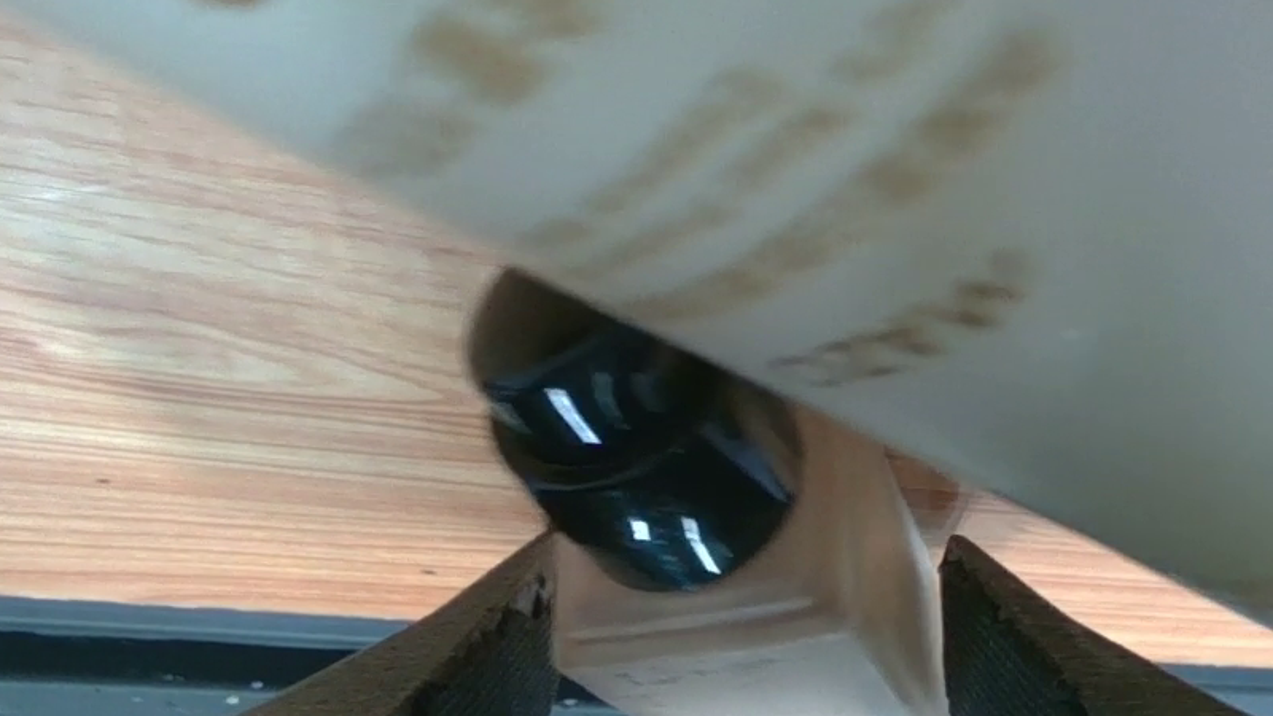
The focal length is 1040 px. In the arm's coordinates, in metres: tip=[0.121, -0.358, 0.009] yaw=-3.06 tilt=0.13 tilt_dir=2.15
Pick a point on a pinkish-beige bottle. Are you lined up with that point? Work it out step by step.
Pinkish-beige bottle: pixel (775, 638)
Spot straight below the gripper: (750, 548)
Gap right in the image ≈ 0.000 m
Gap up in the image ≈ 0.042 m (measured parallel to the ground, though from here the point appears below the landing spot)
Image right, in the arm's axes = (cos(yaw), sin(yaw)) = (cos(-3.06), sin(-3.06)) = (-0.997, -0.082)
Image up, in the arm's axes = (-sin(yaw), cos(yaw)) = (0.082, -0.997)
Move = gap right * image right + gap up * image up = 0.000 * (-0.997, -0.082) + 0.042 * (0.082, -0.997) = (0.003, -0.042) m
Target = tip + move = (0.121, -0.358) + (0.003, -0.042) = (0.124, -0.400) m
Length of the move = sqrt(0.003^2 + (-0.042)^2) = 0.042 m
Lined up (within 0.02 m)? 0.042 >= 0.02, so no
